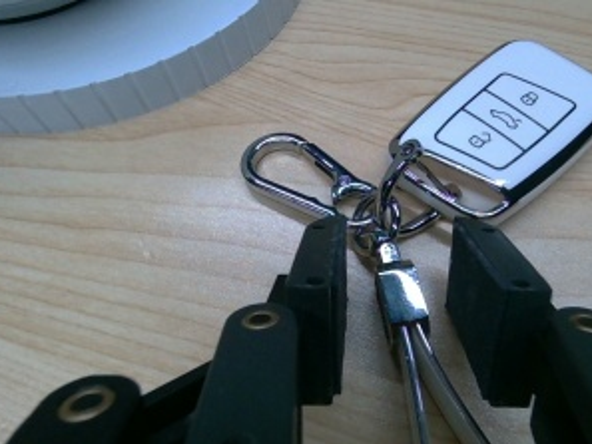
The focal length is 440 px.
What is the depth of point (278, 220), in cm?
12.1
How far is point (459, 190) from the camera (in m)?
0.12
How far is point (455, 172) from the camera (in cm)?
11.2
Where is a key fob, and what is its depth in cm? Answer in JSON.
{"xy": [515, 120], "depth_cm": 11.6}
